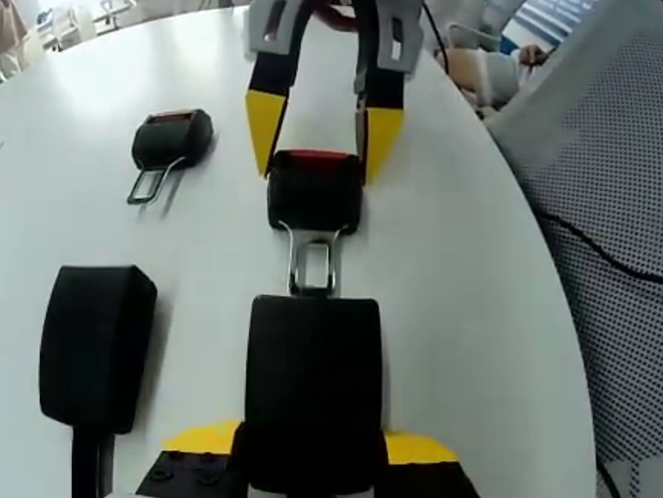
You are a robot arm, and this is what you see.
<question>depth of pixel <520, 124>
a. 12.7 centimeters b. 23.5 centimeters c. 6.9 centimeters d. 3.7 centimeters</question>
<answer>b.</answer>
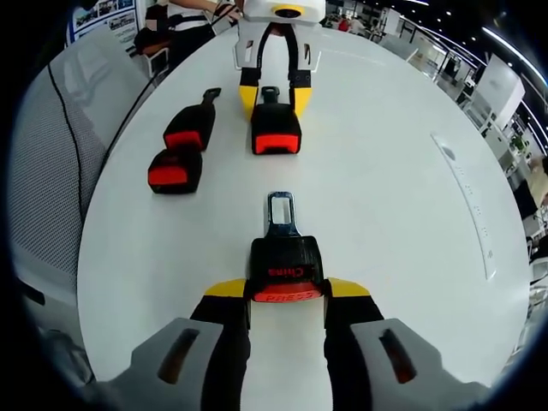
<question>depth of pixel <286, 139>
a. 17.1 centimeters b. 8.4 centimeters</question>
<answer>a.</answer>
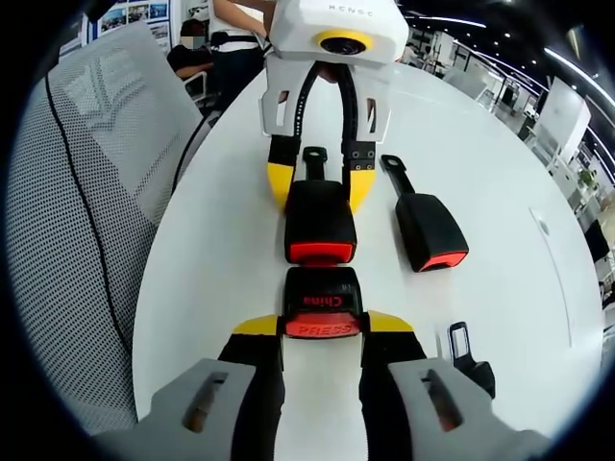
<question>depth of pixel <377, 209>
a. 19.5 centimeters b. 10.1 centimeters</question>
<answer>a.</answer>
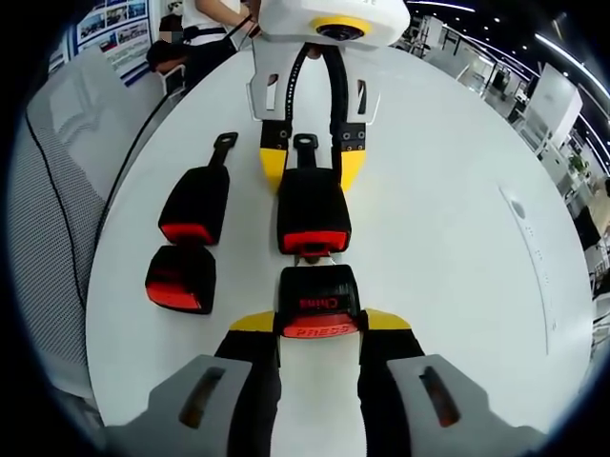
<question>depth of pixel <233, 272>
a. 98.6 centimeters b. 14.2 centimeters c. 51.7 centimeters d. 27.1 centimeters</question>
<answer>b.</answer>
